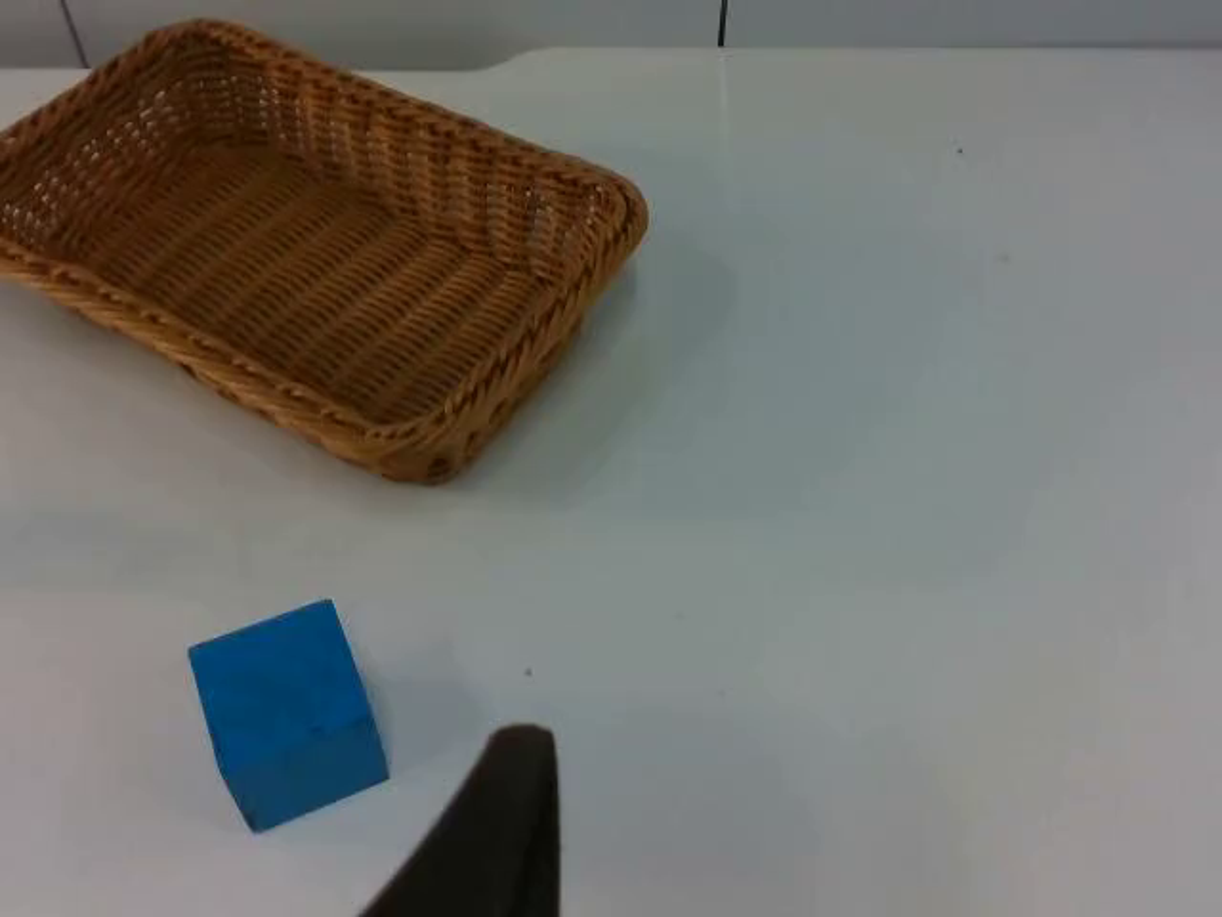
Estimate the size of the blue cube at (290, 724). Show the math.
True size ≈ 6.8 cm
Edges: (254, 623), (320, 806)
Size in pixels = √((320 − 254)² + (806 − 623)²) = 195 px
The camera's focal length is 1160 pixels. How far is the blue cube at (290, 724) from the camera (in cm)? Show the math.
Distance = focal length × true size / size in pixels = 1160 × 6.8 / 195 = 40.5 cm
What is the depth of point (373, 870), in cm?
39.9
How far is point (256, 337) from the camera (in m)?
0.542
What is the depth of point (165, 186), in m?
0.609
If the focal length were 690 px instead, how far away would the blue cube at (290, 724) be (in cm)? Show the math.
Distance = focal length × true size / size in pixels = 690 × 6.8 / 195 = 24.1 cm
